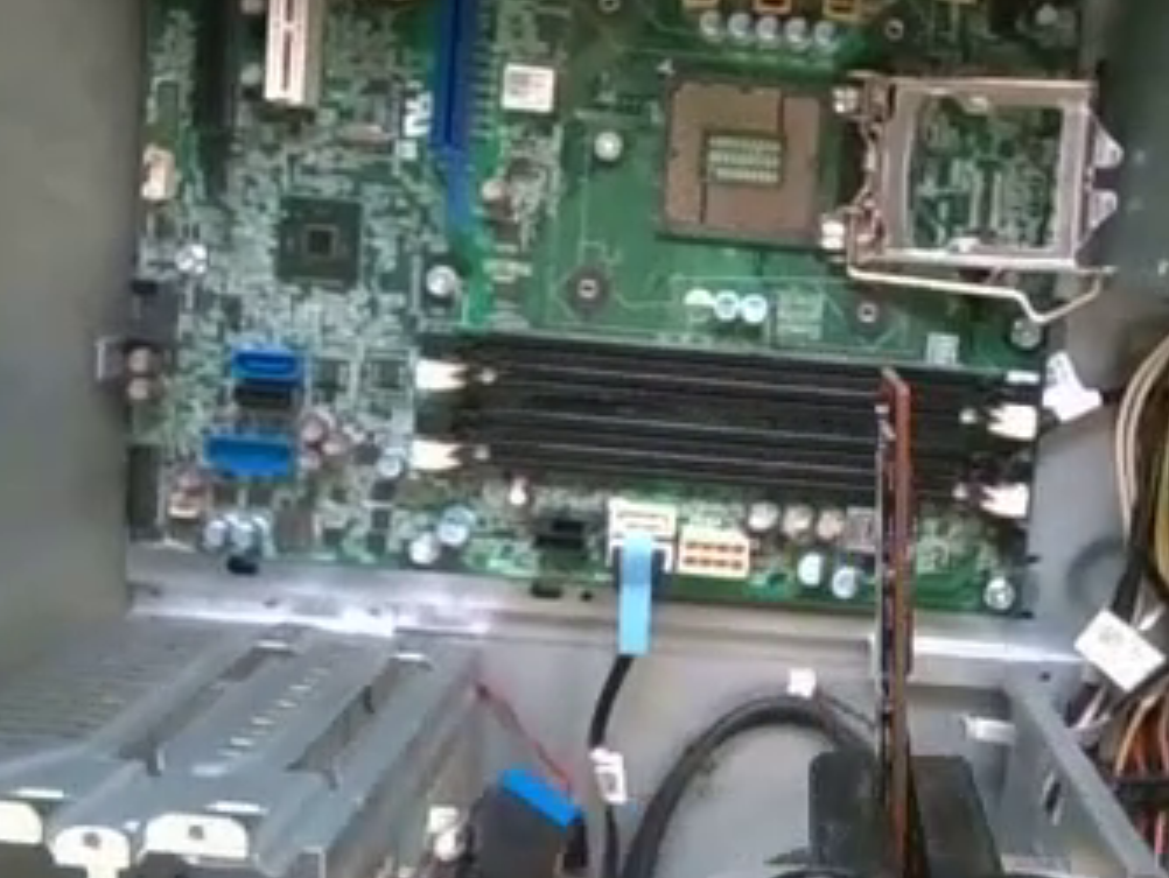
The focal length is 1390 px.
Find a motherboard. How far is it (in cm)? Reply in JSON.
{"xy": [617, 57], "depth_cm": 36.5}
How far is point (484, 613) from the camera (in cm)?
39.4
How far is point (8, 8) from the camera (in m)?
0.303
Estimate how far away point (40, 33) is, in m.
0.317
